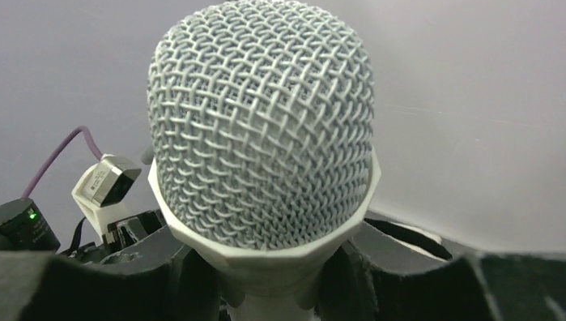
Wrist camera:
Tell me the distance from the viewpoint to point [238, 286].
3.4 in, roughly.
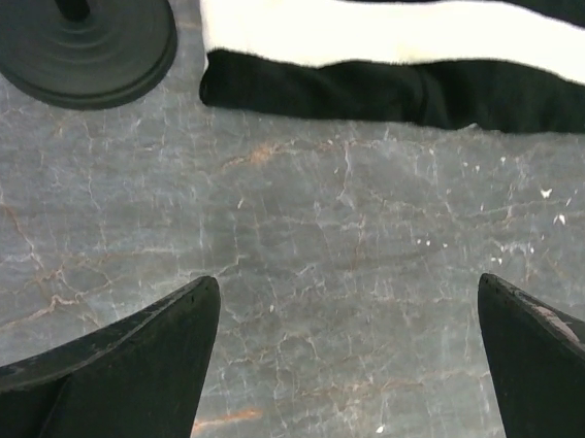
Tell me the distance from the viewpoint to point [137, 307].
11.0 in, roughly.
